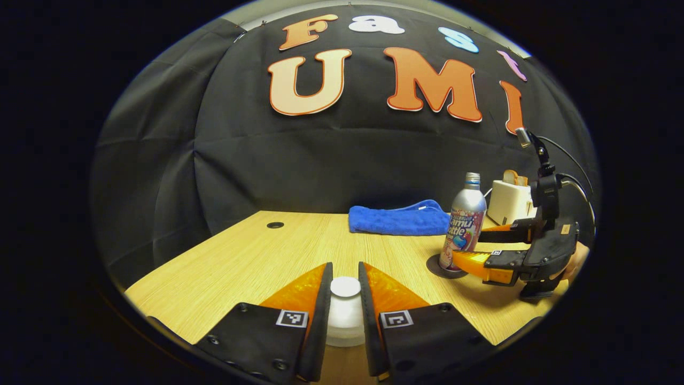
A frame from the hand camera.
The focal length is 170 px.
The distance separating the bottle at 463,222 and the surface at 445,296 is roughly 13.9 cm.
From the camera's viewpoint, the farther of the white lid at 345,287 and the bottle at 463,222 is the bottle.
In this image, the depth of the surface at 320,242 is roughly 41.4 cm.
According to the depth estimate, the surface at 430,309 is 6.3 cm from the camera.
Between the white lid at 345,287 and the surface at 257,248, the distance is 33.0 cm.
